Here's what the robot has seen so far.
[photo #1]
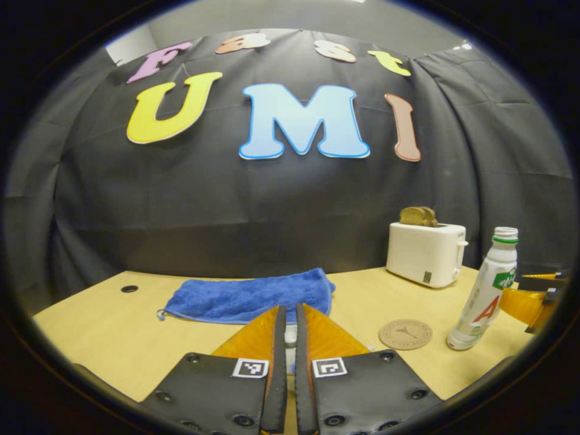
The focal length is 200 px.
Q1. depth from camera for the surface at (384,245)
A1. 22.1 inches

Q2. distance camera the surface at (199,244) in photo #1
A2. 20.1 inches

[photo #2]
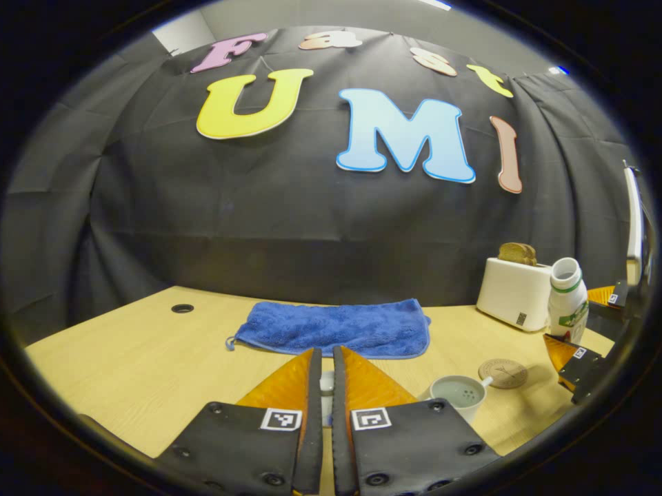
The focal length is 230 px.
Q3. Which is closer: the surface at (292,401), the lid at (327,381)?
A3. the surface at (292,401)

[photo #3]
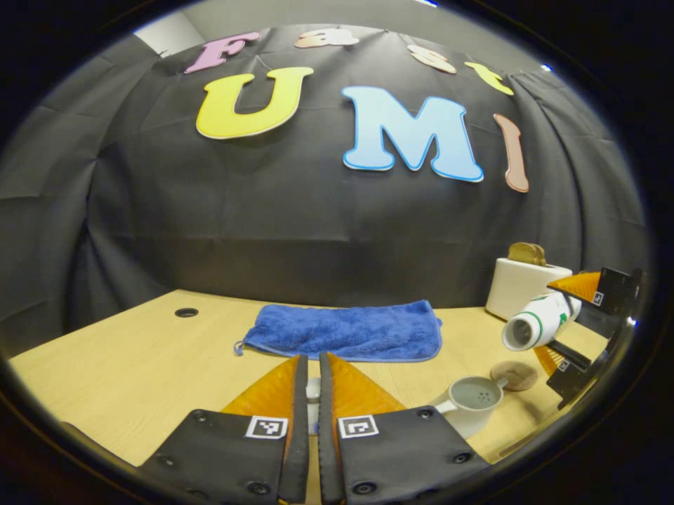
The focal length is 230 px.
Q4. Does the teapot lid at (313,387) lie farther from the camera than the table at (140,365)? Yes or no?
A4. no

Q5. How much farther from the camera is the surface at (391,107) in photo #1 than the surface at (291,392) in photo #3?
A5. 17.1 inches

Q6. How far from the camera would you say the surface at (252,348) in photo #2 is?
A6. 12.3 inches

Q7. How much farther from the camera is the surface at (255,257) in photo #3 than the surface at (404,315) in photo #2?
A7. 4.3 inches

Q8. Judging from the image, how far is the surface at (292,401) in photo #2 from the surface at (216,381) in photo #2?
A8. 8.9 inches

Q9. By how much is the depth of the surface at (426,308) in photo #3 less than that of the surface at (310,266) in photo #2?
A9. 3.8 inches

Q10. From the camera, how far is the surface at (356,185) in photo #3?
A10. 20.0 inches

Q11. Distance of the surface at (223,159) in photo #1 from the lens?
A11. 19.8 inches

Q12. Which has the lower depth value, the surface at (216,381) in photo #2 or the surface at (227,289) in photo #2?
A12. the surface at (216,381) in photo #2

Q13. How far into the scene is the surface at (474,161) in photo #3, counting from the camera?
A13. 19.0 inches

